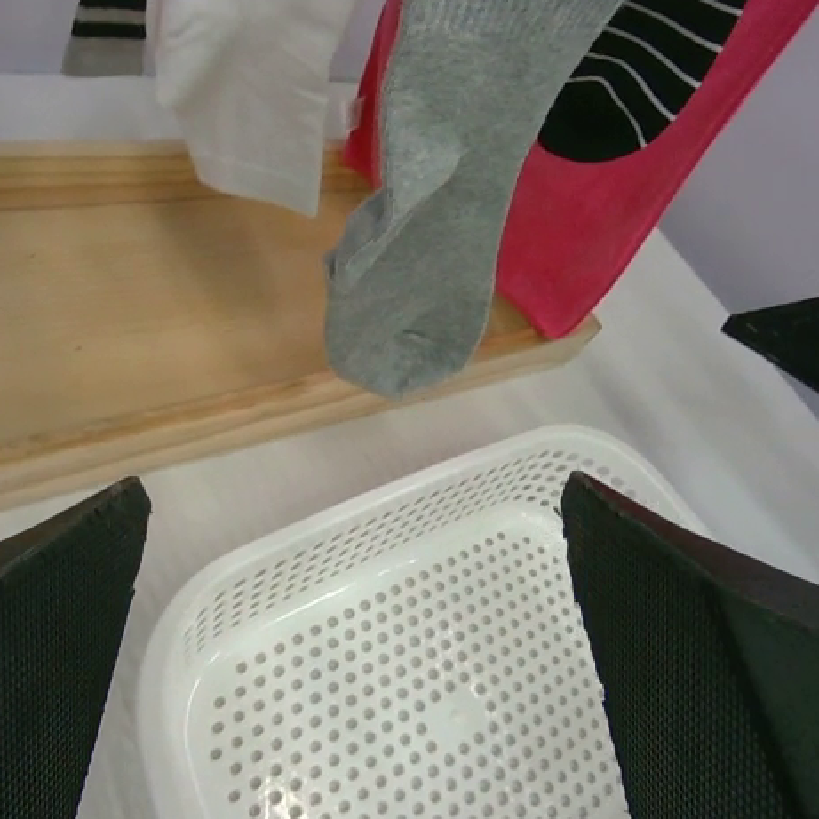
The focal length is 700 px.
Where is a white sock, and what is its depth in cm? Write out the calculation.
Location: (246, 39)
Edge pixels: (157, 58), (327, 92)
Span in the image = sqrt((327 - 157)**2 + (92 - 58)**2) = 173 px
Real span ~ 7.8 cm
Distance from the camera = focal length * real span / span in the image = 700 * 7.8 / 173 = 31.6 cm
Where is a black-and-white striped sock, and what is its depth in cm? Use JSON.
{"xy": [107, 34], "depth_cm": 43.7}
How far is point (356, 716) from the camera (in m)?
0.380
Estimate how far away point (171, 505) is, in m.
0.414
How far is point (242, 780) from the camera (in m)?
0.343
